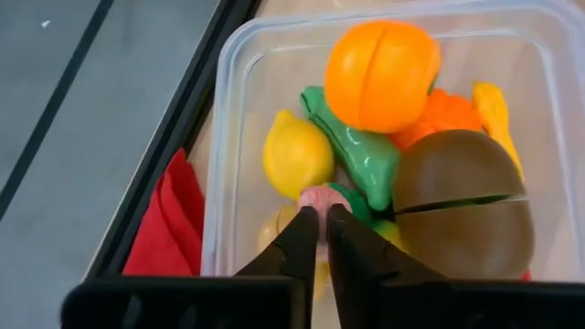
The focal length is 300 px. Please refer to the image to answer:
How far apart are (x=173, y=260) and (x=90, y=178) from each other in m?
1.290

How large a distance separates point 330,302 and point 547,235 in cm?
13.6

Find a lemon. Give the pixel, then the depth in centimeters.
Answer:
(294, 154), 16.6 centimeters

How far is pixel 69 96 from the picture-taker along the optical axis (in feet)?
4.331

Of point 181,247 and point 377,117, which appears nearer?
point 377,117

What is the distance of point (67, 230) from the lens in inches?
46.65

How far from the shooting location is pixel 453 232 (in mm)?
113

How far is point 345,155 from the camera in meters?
0.163

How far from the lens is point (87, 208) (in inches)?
46.86

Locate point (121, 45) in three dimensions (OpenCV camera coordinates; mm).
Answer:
(-787, -552, 1324)

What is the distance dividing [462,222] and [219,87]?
4.97 inches

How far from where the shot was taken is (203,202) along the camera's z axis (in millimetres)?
204

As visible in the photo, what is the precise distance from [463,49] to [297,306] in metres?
0.225

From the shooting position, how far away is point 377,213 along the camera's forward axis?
0.154m

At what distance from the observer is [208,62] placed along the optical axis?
214mm

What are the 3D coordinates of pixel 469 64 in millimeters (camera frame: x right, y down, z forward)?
(118, -70, 200)

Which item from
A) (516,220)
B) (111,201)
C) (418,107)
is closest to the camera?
(516,220)

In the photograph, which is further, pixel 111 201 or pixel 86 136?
pixel 86 136
